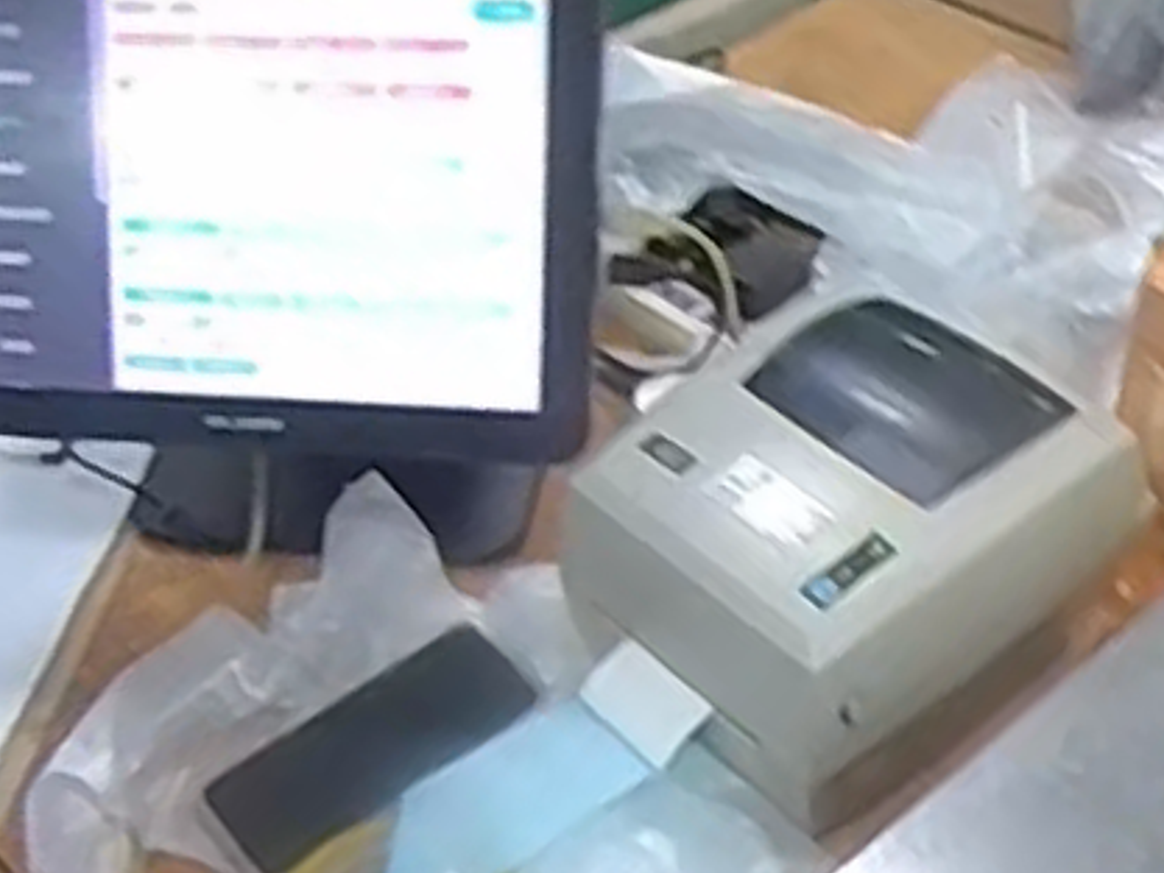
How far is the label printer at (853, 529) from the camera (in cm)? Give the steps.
Edge pixels: (1051, 379), (726, 760)
True size ≈ 23.2 cm
Size in the image = √((1051 - 726)² + (760 - 379)²) = 501 px
Focal length ≈ 1720 px
Depth = focal length · true size / size in the image = 1720 · 23.2 / 501 = 79.6 cm
